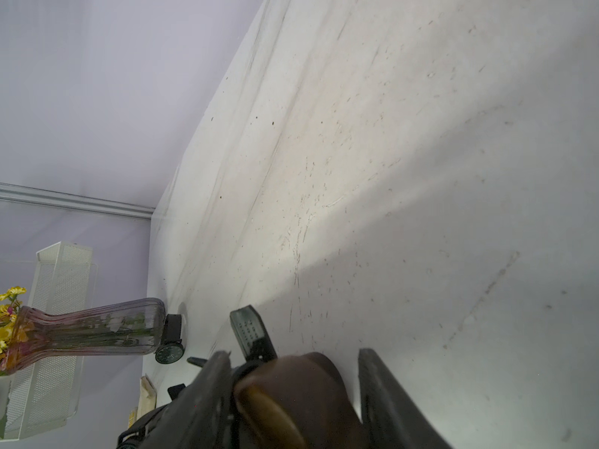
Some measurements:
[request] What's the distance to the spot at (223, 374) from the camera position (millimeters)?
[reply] Maybe 88 mm.
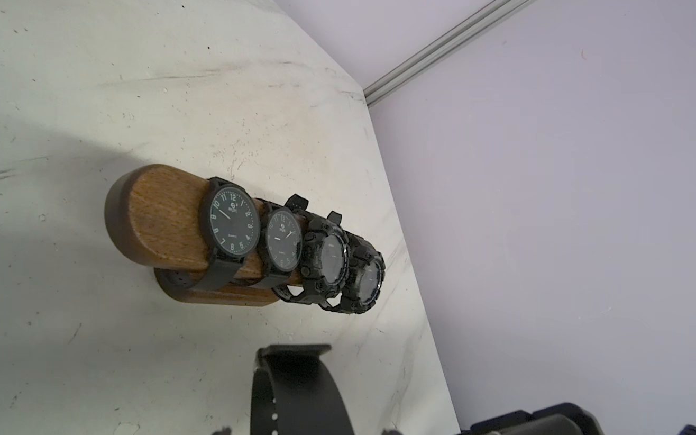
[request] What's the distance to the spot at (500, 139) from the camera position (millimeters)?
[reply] Maybe 763 mm.
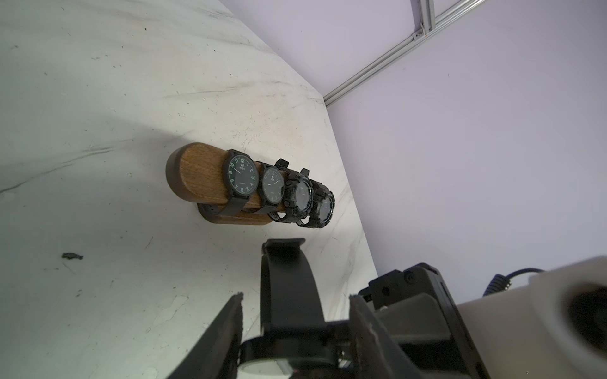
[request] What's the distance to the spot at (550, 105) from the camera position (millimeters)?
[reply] Maybe 536 mm.
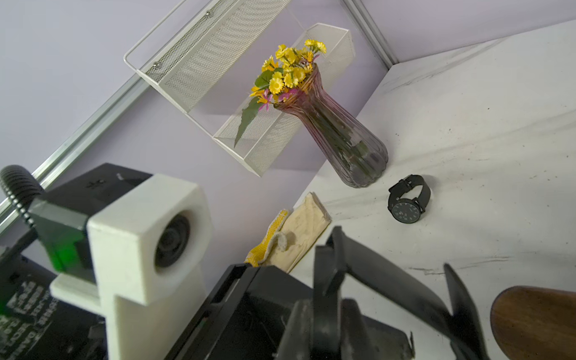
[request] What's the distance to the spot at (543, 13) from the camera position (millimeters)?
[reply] Maybe 413 mm.
